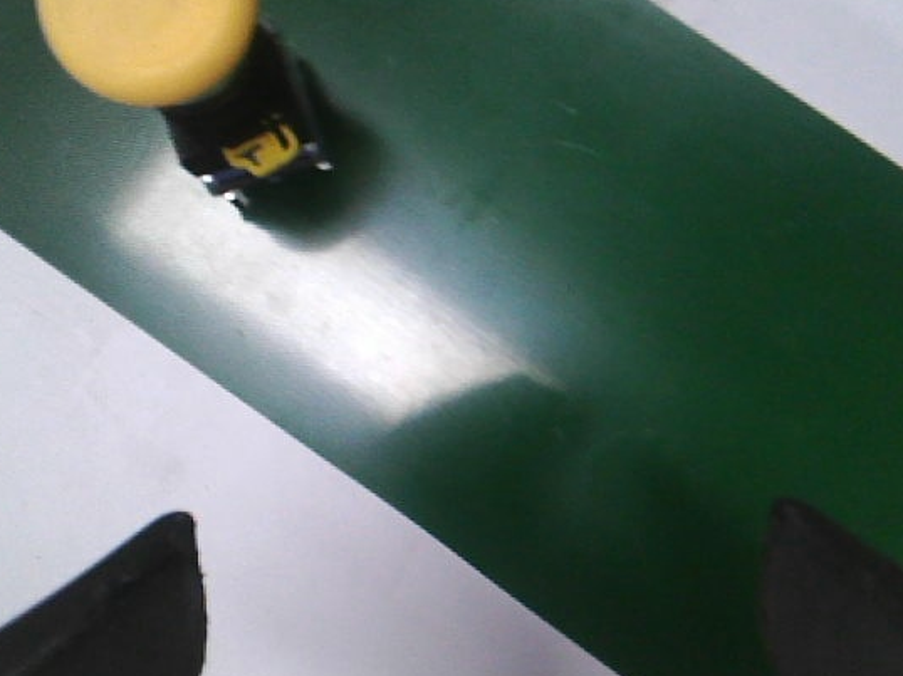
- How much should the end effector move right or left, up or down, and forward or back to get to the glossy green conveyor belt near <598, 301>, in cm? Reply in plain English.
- 2.7 centimeters to the right, 0.6 centimeters up and 10.8 centimeters forward in the gripper frame.
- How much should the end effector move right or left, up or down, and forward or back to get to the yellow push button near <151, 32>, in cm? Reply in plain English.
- 5.4 centimeters to the left, 7.1 centimeters up and 4.0 centimeters forward in the gripper frame.
